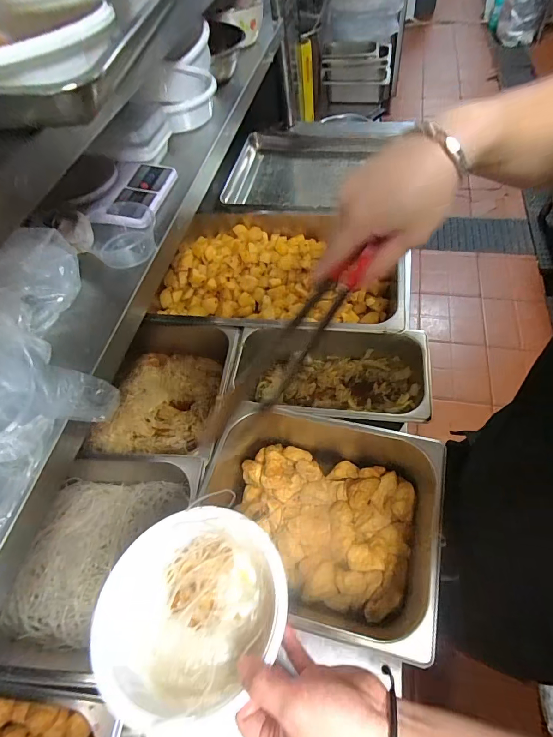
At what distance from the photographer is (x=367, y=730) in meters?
0.251

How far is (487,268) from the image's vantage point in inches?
68.72

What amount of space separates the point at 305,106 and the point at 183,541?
6.010ft

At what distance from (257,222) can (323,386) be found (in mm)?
416

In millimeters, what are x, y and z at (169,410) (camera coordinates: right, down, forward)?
(-193, 79, 712)

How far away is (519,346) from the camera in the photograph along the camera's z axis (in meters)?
1.548

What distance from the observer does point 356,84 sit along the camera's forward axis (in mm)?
1653

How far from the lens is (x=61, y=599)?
56.3 cm

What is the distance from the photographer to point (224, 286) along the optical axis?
739 millimetres

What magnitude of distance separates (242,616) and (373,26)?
84.85 inches

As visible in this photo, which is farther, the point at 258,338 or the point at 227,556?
the point at 258,338

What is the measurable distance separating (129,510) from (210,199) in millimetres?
918

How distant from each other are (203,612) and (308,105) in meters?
1.888

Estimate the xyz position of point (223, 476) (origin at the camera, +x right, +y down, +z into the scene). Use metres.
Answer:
(-0.084, 0.181, 0.628)

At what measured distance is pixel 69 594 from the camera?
0.561m

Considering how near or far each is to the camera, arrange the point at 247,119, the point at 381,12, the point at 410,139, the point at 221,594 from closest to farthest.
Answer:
the point at 410,139 → the point at 221,594 → the point at 247,119 → the point at 381,12

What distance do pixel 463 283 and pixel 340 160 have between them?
97.8cm

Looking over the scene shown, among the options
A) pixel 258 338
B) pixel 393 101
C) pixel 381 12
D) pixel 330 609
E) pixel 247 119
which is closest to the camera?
pixel 330 609

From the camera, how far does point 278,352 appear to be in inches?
26.16

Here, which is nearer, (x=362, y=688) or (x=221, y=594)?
(x=362, y=688)

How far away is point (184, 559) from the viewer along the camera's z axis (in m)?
0.395

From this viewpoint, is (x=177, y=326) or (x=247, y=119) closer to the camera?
(x=177, y=326)

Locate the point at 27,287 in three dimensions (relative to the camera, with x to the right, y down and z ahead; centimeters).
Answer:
(-30.6, -10.0, 49.2)
